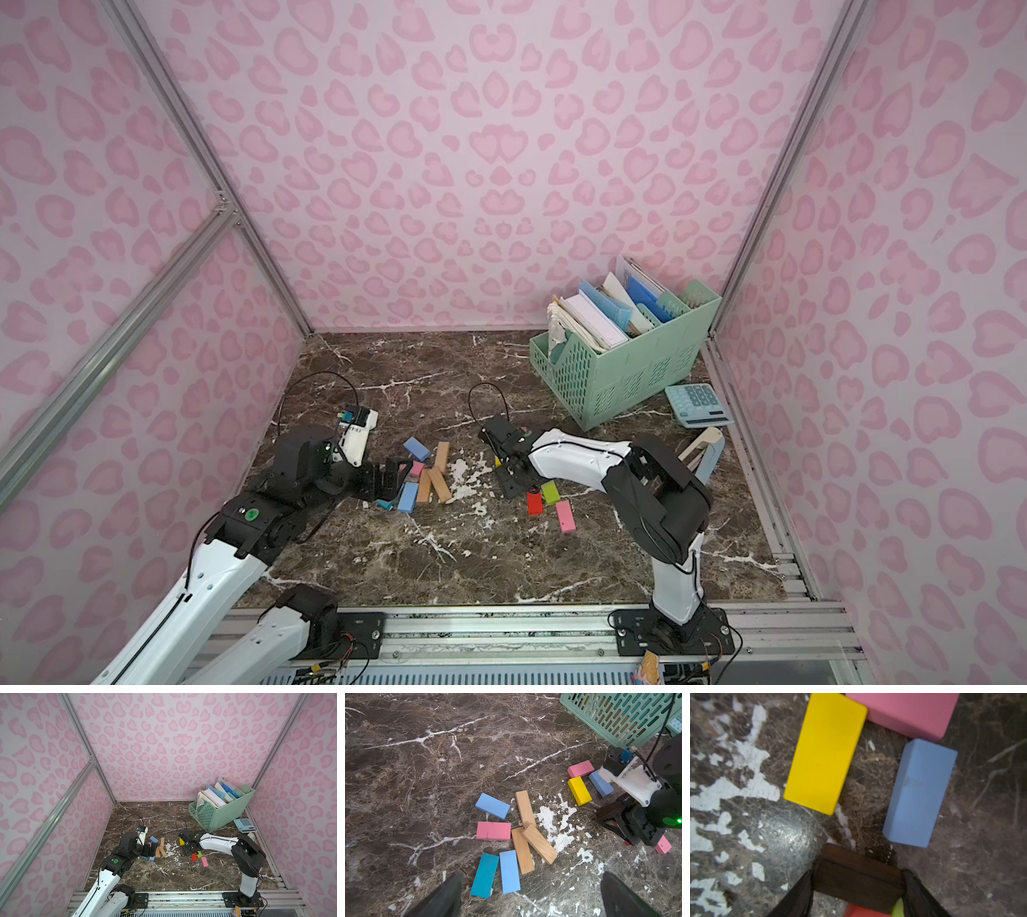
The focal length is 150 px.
Q: For this image, determine the depth of the teal brick at (484, 875).
A: 24 cm
B: 12 cm
A: A: 24 cm
Q: How much left-right adjustment before the fingers are lined up with the teal brick at (484, 875)?
A: 8 cm left
B: 8 cm right
A: A: 8 cm left
